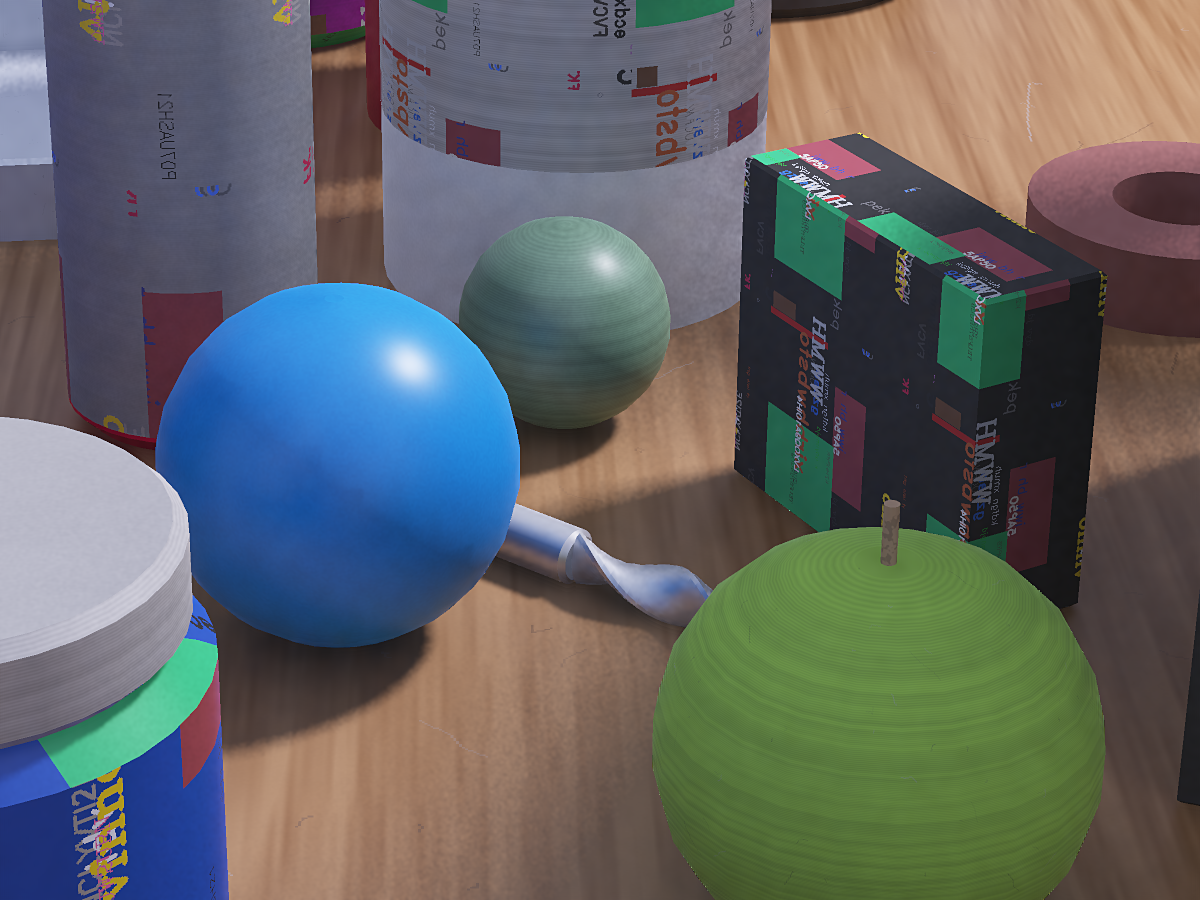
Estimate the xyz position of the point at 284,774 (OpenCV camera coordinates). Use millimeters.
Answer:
(-55, 56, 577)

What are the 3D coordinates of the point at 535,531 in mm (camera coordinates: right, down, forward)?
(-12, 16, 636)

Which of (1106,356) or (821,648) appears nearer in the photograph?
(821,648)

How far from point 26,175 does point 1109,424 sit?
0.26m

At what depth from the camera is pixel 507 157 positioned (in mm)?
719

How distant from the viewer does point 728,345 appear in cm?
73.5

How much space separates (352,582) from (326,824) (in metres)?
0.04

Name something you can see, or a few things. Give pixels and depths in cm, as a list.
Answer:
- box (915, 358): 61.2 cm

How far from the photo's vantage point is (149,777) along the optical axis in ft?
1.35

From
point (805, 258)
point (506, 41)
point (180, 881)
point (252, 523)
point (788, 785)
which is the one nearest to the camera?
point (180, 881)

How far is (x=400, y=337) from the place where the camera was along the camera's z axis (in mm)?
588

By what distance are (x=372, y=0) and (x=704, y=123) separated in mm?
143

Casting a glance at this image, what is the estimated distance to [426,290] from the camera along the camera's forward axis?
747mm

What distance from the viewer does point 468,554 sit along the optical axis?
0.59 meters

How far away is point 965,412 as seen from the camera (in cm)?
60.2

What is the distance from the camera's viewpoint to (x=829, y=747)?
492mm

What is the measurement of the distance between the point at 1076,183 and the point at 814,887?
31.2 cm

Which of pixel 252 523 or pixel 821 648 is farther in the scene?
pixel 252 523
